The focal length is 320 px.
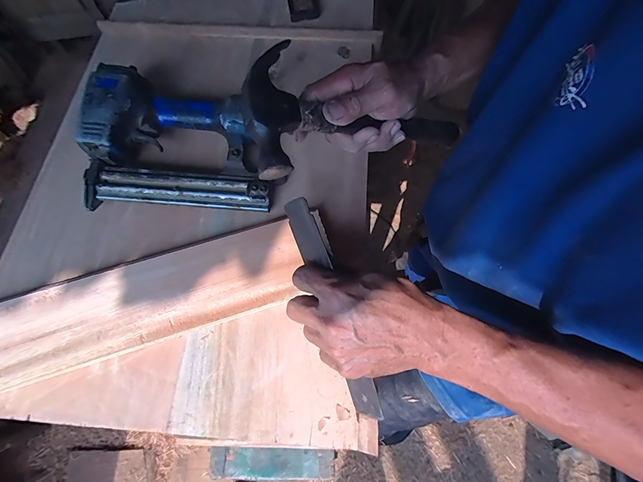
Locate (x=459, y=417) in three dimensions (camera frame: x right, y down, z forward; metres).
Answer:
(0.186, 0.238, 0.436)

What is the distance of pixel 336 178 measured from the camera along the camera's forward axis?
382mm

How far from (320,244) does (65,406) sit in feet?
0.96

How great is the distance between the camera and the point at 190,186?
36.0 cm

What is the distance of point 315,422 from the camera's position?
29.8 centimetres

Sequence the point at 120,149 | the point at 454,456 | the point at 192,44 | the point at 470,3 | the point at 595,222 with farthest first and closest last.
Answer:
the point at 470,3 > the point at 454,456 > the point at 192,44 > the point at 120,149 > the point at 595,222

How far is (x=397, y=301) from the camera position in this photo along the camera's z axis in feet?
0.80

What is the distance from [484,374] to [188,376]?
0.26m

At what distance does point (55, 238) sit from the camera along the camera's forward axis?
1.223ft

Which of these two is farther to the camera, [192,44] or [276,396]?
[192,44]

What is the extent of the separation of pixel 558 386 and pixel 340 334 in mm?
152

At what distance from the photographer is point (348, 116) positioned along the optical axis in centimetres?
28.8

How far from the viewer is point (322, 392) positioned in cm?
30.7

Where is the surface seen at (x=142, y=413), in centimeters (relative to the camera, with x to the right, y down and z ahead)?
(-16.8, 16.1, 30.4)

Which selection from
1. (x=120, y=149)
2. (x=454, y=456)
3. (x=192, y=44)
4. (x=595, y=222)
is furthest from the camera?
(x=454, y=456)

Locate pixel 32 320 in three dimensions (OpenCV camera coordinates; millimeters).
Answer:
(-288, 80, 323)

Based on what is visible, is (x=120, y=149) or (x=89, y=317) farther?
(x=120, y=149)

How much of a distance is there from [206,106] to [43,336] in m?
0.29

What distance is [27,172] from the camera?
109.9cm

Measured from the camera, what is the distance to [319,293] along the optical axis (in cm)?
24.9

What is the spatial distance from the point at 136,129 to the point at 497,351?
42.7 centimetres

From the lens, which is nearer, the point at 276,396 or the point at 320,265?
the point at 320,265

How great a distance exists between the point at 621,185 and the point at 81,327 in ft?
1.43
